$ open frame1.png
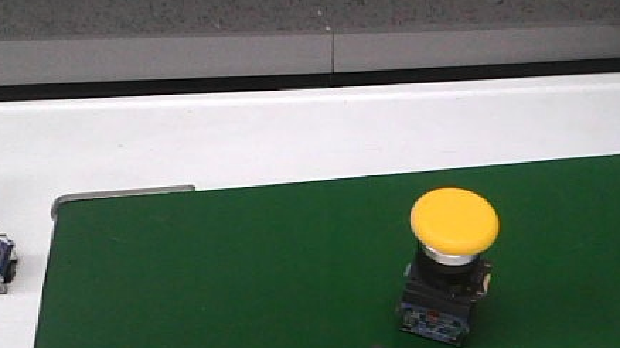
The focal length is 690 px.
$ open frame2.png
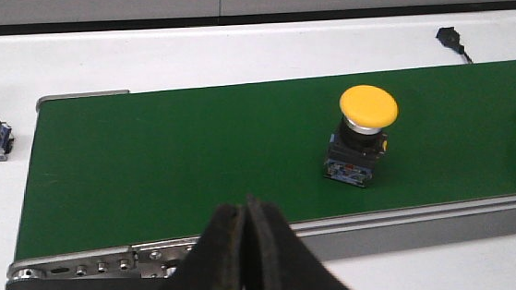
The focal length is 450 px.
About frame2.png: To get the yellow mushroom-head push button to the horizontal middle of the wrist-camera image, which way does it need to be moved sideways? left
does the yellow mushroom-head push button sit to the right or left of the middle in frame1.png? right
